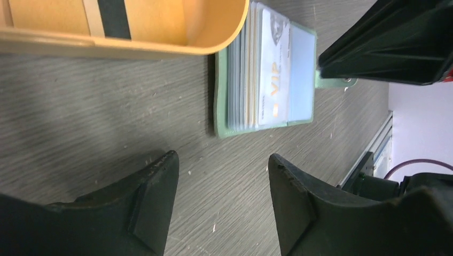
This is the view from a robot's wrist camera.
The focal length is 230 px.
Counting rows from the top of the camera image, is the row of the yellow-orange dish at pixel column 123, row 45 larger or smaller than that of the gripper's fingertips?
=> The row number is smaller for the yellow-orange dish at pixel column 123, row 45.
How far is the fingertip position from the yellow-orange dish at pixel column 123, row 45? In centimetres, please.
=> 8.9 centimetres from the fingertips.
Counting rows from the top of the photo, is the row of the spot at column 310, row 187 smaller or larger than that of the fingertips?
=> The row number is larger for the spot at column 310, row 187.
